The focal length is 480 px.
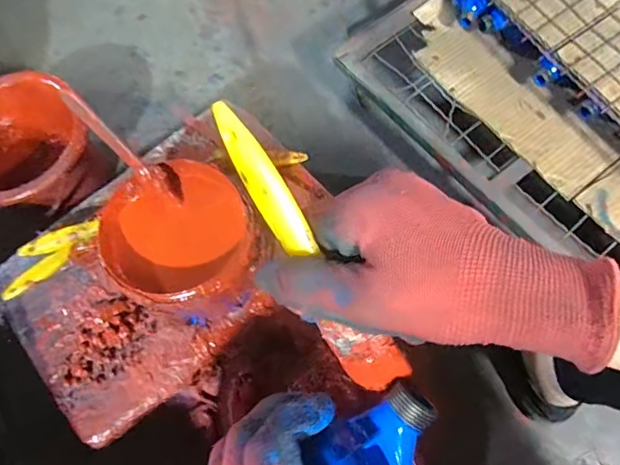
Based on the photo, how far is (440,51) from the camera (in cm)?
73.1

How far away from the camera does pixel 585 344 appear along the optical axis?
195 millimetres

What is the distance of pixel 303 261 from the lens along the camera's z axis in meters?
0.21

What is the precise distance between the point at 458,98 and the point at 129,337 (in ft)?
1.80

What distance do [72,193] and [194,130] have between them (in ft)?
0.76

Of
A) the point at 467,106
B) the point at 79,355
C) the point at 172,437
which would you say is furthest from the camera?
the point at 172,437

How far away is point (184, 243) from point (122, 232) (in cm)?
5.9

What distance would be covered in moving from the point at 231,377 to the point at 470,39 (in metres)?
0.60

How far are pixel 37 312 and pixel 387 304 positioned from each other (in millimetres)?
511

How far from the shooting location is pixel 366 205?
21.0cm

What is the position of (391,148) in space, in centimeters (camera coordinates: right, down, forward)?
(14.0, -14.3, 82.2)

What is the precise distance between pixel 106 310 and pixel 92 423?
0.12 m

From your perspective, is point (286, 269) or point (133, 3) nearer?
point (286, 269)

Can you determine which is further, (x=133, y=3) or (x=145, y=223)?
(x=133, y=3)

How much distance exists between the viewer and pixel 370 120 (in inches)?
32.95

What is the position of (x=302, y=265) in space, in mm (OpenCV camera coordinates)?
(-3, 15, 214)

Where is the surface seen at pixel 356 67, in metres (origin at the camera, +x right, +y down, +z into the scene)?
(0.070, -0.248, 0.725)

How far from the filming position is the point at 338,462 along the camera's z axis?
0.729 feet

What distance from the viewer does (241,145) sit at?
0.21 meters

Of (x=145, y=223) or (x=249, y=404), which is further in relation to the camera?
(x=249, y=404)

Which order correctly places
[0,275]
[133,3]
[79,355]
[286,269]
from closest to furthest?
[286,269] → [79,355] → [0,275] → [133,3]

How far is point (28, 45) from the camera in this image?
98.9 centimetres

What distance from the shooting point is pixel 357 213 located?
210mm
